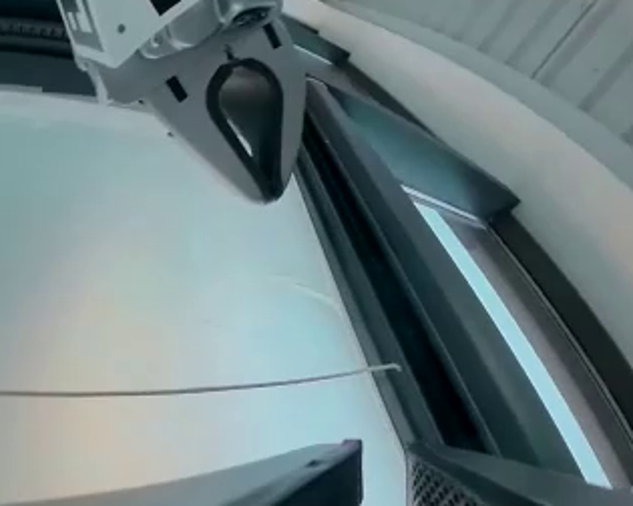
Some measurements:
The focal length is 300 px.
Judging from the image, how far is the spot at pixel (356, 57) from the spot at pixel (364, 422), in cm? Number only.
214.6

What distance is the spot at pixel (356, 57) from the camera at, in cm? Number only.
181.8

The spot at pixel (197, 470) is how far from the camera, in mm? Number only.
147

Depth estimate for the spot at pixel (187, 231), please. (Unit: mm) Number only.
271

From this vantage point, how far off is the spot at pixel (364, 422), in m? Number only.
0.204

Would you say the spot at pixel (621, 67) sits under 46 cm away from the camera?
No

